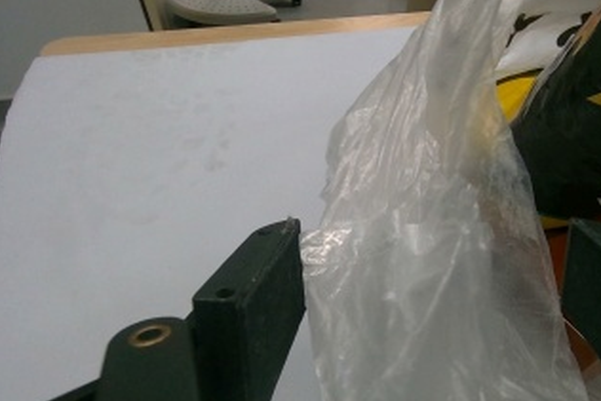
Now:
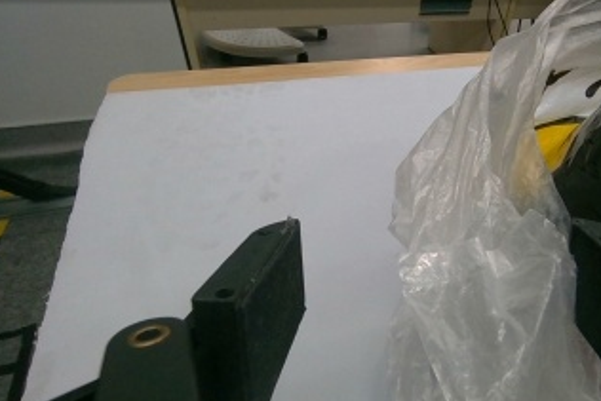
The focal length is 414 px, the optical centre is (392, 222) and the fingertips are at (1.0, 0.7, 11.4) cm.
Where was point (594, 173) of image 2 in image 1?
[550, 121]
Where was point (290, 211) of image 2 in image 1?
[237, 182]
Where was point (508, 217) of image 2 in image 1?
[435, 184]
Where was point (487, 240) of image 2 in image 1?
[414, 212]
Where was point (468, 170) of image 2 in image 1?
[398, 131]
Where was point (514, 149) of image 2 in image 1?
[466, 102]
